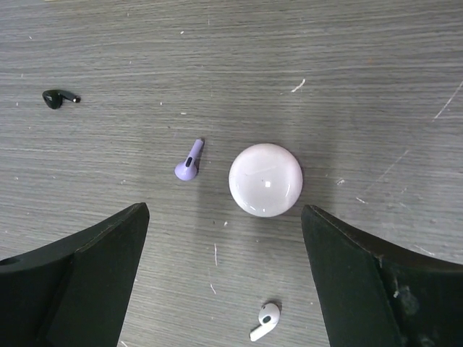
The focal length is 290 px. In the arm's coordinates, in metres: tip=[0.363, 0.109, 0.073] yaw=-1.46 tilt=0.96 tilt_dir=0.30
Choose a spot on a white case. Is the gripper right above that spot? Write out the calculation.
White case: pixel (265, 179)
Where the gripper would land: (241, 207)
Error right in the image: about 0.017 m
Error up in the image: about 0.018 m
Image right, in the arm's axes = (cos(yaw), sin(yaw)) = (cos(-1.46), sin(-1.46)) = (0.111, -0.994)
Image up, in the arm's axes = (-sin(yaw), cos(yaw)) = (0.994, 0.111)
Move = error right * image right + error up * image up = 0.017 * (0.111, -0.994) + 0.018 * (0.994, 0.111) = (0.020, -0.015) m
Goal = tip + move = (0.363, 0.109) + (0.020, -0.015) = (0.383, 0.094) m
Length of the move = sqrt(0.020^2 + (-0.015)^2) = 0.025 m
Lined up (within 0.02 m)? 0.025 >= 0.02, so no
